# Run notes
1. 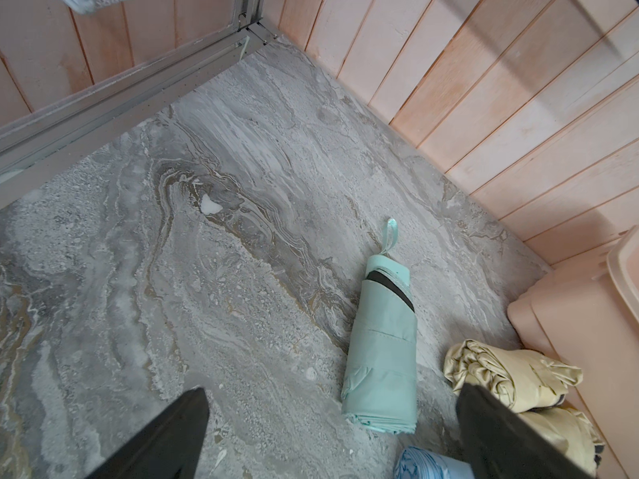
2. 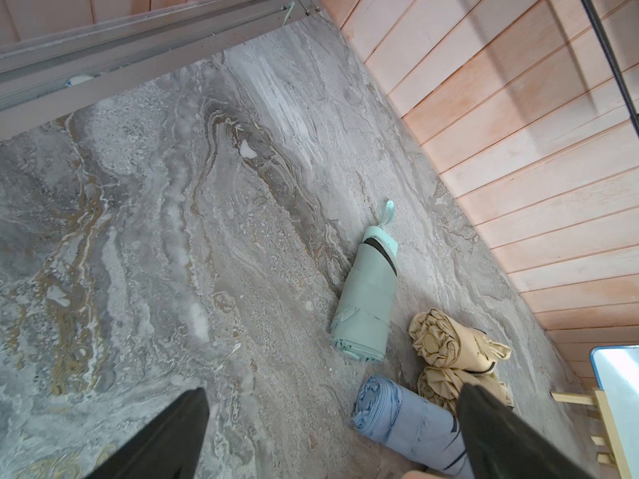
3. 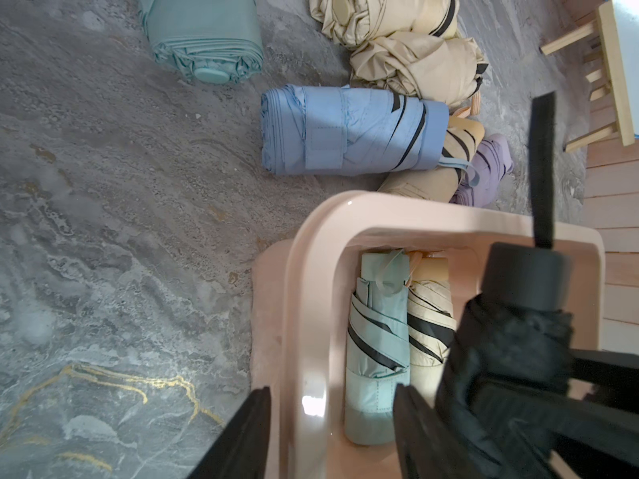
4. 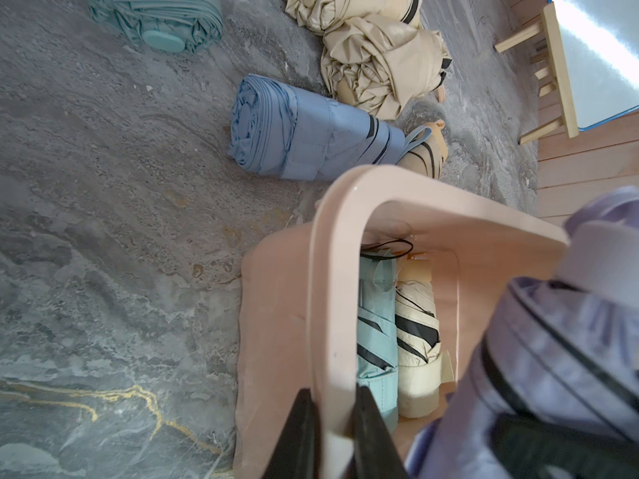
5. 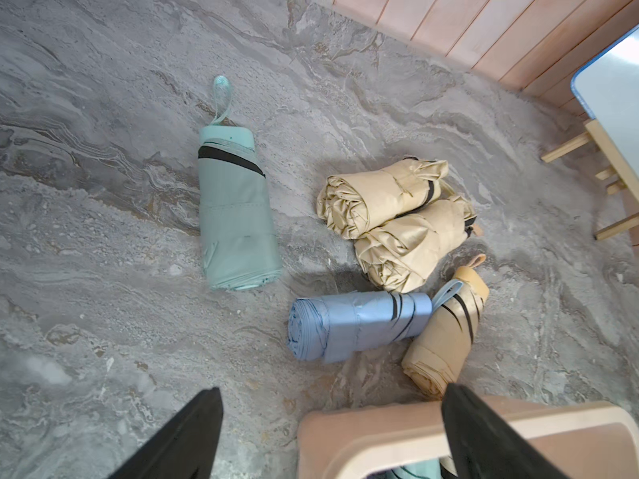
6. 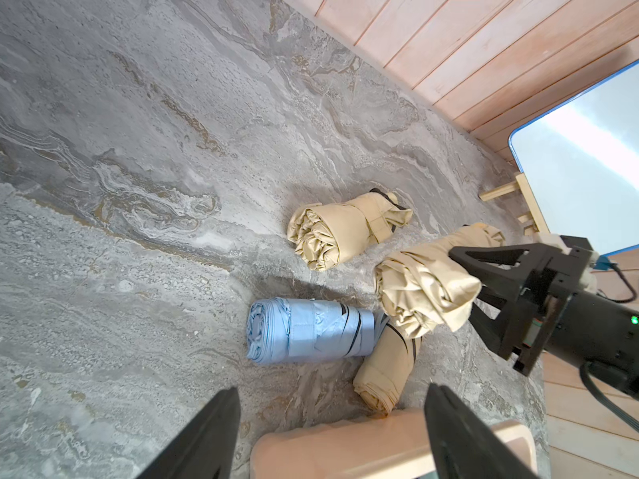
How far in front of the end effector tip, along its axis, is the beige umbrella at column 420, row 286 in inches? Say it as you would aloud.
Five inches.
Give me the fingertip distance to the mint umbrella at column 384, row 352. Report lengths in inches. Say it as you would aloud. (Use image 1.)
Six inches.
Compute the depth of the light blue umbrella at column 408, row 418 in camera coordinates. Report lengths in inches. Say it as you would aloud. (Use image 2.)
Eleven inches.
